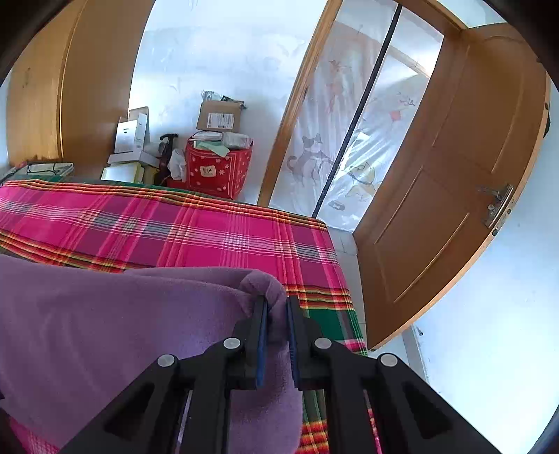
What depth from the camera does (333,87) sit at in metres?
1.048

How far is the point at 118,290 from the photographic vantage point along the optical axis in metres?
0.112

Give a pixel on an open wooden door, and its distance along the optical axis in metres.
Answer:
[451,182], 0.696 metres

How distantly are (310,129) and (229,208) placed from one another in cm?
120.6

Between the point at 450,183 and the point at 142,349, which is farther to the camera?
the point at 450,183

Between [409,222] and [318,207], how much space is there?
76.3 cm

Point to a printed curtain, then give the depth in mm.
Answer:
[349, 140], 1282 mm

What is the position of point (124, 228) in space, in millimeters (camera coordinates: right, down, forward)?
(-183, -20, 208)

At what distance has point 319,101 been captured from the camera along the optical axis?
111.6cm

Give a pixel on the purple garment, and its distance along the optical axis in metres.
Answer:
[122,325], 0.106 metres

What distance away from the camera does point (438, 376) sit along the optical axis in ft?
2.364

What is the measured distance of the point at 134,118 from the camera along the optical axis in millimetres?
864

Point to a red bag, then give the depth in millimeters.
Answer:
(218, 168), 891 millimeters

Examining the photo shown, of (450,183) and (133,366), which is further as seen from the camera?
(450,183)

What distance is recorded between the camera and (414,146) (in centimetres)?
106.3

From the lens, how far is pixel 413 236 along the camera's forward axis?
3.058 feet

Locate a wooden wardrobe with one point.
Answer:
[70,80]

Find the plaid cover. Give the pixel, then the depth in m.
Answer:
(196, 231), 0.244 m

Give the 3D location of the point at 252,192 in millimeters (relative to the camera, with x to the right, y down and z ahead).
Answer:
(-153, -314, 1260)

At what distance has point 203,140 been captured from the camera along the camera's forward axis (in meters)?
0.861

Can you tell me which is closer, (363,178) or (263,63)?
(263,63)

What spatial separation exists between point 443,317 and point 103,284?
128.6 centimetres

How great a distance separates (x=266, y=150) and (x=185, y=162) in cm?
43.7
